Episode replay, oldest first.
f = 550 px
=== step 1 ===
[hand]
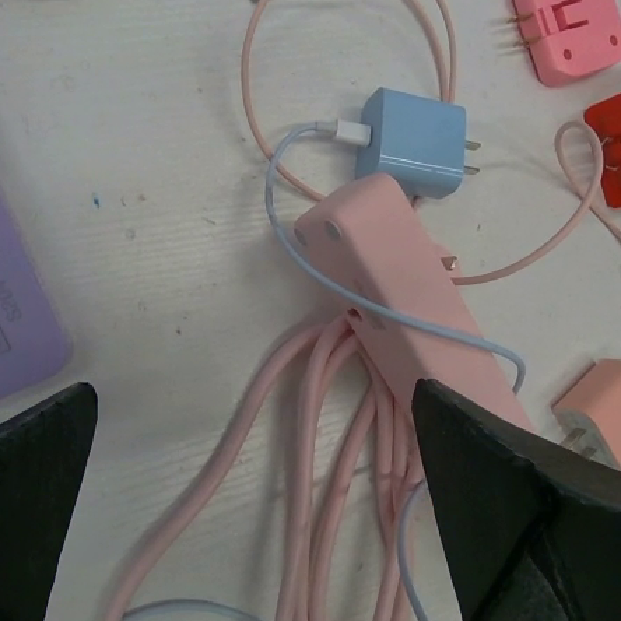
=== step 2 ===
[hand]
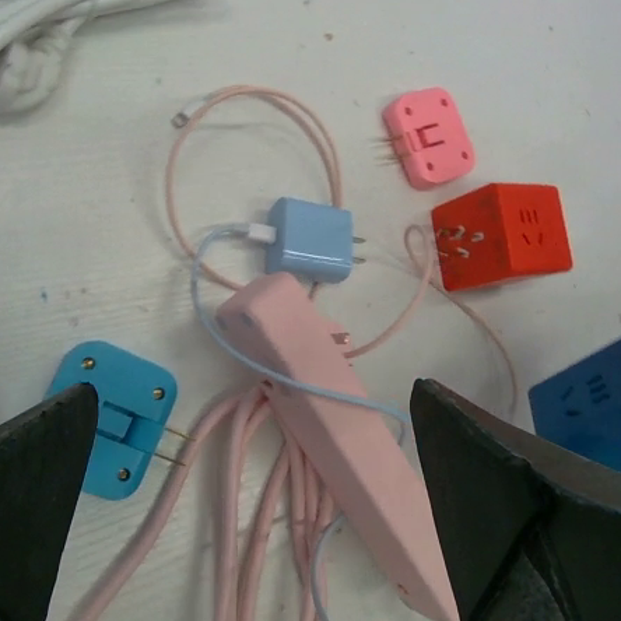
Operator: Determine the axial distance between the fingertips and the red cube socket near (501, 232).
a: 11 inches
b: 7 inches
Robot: b
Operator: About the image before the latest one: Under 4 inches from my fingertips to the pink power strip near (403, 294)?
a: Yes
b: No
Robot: a
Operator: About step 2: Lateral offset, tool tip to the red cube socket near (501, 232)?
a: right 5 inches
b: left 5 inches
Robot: a
